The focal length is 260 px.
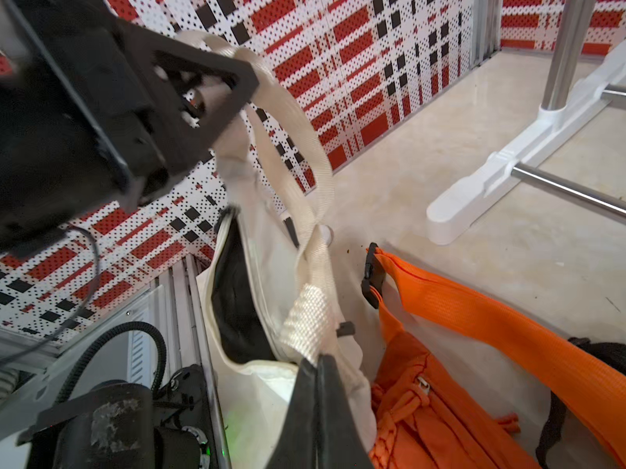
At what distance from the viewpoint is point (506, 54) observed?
50.0 centimetres

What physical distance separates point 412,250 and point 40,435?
0.38 m

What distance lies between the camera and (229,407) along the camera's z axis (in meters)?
0.31

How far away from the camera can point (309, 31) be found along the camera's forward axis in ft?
1.34

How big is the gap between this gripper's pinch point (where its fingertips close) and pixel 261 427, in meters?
0.25

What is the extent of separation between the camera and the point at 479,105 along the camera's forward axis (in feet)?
1.47

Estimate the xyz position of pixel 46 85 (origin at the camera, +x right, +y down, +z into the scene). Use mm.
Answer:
(-103, -53, 101)

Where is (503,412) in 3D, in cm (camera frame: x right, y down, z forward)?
(16.0, 14.0, 22.1)

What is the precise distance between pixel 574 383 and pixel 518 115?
0.37 m

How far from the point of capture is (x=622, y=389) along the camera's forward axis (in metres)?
0.17

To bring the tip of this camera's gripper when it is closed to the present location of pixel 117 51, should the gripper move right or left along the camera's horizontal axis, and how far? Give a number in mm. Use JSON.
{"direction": "left", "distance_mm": 73}

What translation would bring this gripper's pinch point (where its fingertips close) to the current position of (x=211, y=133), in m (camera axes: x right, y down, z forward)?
(-0.055, -0.099, 0.042)

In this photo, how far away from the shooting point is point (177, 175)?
0.12 metres

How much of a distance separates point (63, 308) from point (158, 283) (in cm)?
14.8

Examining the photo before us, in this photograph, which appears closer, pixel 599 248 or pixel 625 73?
pixel 599 248

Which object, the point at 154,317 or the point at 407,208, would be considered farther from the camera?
the point at 154,317

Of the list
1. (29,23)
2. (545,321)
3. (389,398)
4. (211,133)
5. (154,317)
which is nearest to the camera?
(29,23)

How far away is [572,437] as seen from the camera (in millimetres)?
199

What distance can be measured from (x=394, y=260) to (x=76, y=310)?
0.55m

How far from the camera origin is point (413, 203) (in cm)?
38.4

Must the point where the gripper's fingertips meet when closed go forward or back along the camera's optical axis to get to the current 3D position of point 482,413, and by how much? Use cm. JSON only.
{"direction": "forward", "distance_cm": 8.6}

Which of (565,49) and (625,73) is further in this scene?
(625,73)

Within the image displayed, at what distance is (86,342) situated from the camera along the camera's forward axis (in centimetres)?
47.3

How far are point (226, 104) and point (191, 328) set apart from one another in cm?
35.4

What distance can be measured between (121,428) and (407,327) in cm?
26.7

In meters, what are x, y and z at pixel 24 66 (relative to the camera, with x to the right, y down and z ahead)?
(-0.110, -0.059, 0.100)

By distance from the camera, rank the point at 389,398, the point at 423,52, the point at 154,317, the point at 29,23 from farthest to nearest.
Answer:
the point at 423,52, the point at 154,317, the point at 389,398, the point at 29,23
